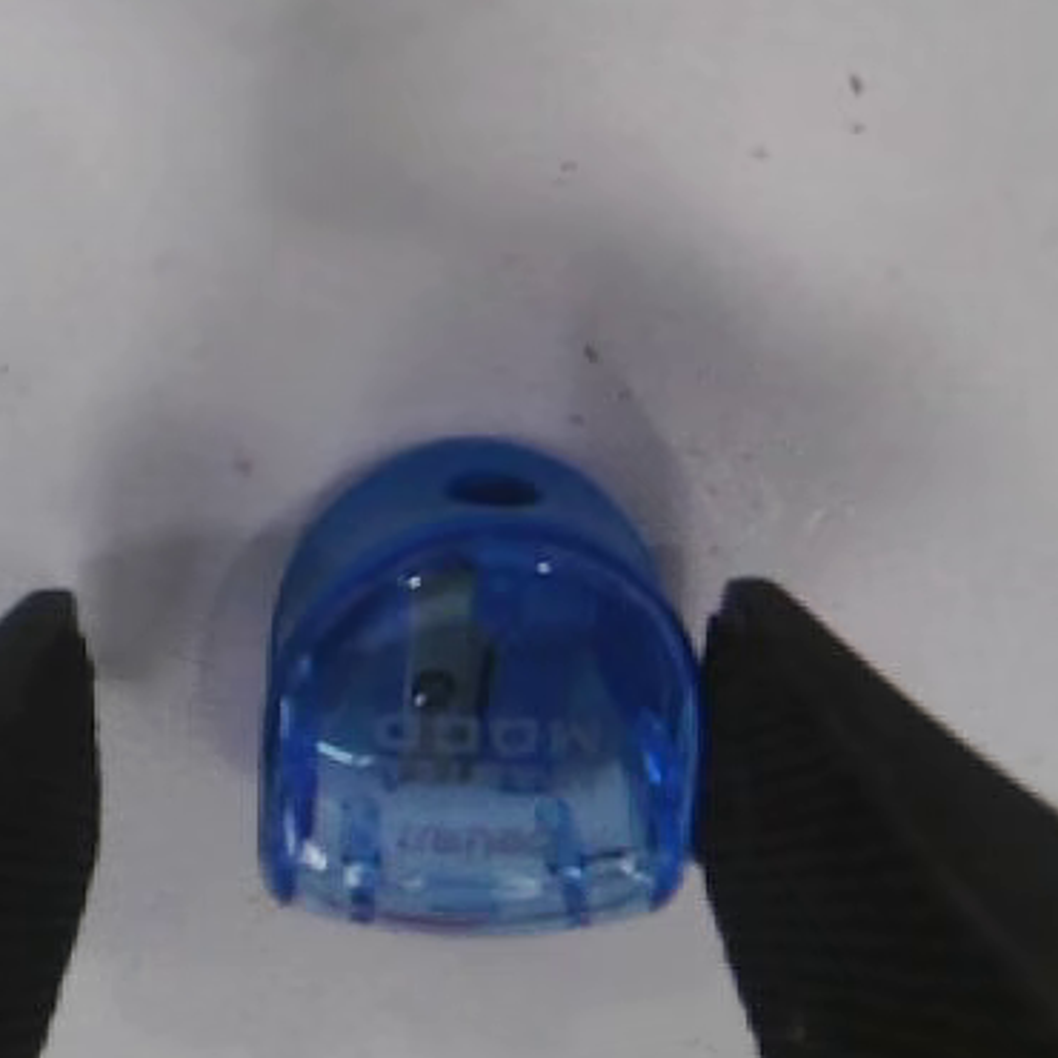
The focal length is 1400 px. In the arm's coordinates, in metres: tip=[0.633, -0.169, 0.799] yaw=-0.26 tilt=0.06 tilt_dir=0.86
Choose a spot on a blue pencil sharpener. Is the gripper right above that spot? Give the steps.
Blue pencil sharpener: at (478, 722)
Where the gripper would land: (389, 625)
Offset right in the image: about 0.007 m
Offset up in the image: about -0.002 m
Image right, in the arm's axes = (cos(yaw), sin(yaw)) = (cos(-0.26), sin(-0.26)) = (0.966, -0.257)
Image up, in the arm's axes = (-sin(yaw), cos(yaw)) = (0.257, 0.966)
Move = offset right * image right + offset up * image up = 0.007 * (0.966, -0.257) + (-0.002) * (0.257, 0.966) = (0.006, -0.004) m
Target = tip + move = (0.633, -0.169) + (0.006, -0.004) = (0.639, -0.173) m
Length of the move = sqrt(0.006^2 + (-0.004)^2) = 0.007 m
Lined up (within 0.02 m)? 0.007 < 0.02, so yes
